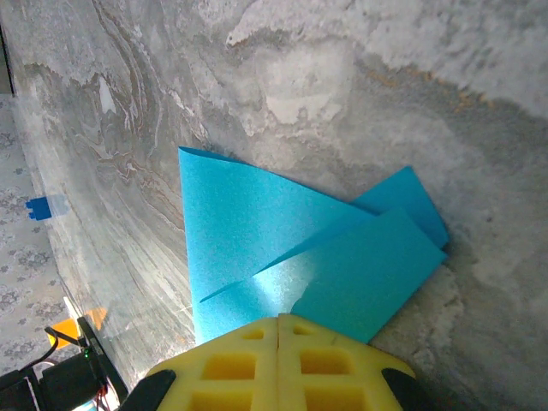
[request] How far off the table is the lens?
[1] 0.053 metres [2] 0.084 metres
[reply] [1]
